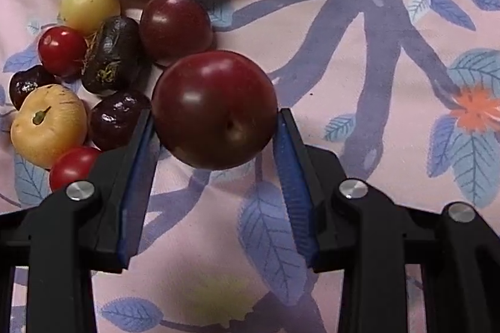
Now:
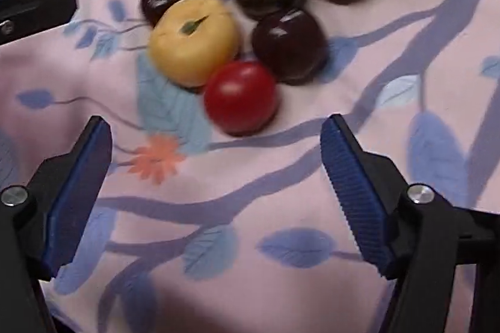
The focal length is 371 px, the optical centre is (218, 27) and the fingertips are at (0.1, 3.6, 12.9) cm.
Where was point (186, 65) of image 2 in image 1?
[36, 153]
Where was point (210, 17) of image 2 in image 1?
[53, 107]
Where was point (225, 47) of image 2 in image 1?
[70, 133]
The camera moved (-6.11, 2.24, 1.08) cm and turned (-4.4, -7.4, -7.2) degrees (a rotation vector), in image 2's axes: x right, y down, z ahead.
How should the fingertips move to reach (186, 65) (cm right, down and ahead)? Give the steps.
Same point in image 1: (36, 153)
Lens distortion: too large to triangulate
Depth by eye ≈ 16.8 cm
Right of the camera = (x − centre x) × depth ÷ focal length = (186 − 218) × 16.8 ÷ 371 = -1.4 cm
Down from the camera = (y − centre y) × depth ÷ focal length = (65 − 27) × 16.8 ÷ 371 = 1.7 cm
From the fingertips = (right, down, depth) − fingertips = (-1.4, 1.7, 16.8) − (0.1, 3.6, 12.9) = (-1.5, -1.9, 3.9) cm
Between the fingers? no
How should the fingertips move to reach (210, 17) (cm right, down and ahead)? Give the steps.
Same point in image 1: (53, 107)
Lens distortion: too large to triangulate
Depth by eye ≈ 17.3 cm
Right of the camera = (x − centre x) × depth ÷ focal length = (210 − 218) × 17.3 ÷ 371 = -0.4 cm
Down from the camera = (y − centre y) × depth ÷ focal length = (17 − 27) × 17.3 ÷ 371 = -0.5 cm
From the fingertips = (right, down, depth) − fingertips = (-0.4, -0.5, 17.3) − (0.1, 3.6, 12.9) = (-0.5, -4.1, 4.4) cm
Between the fingers? no
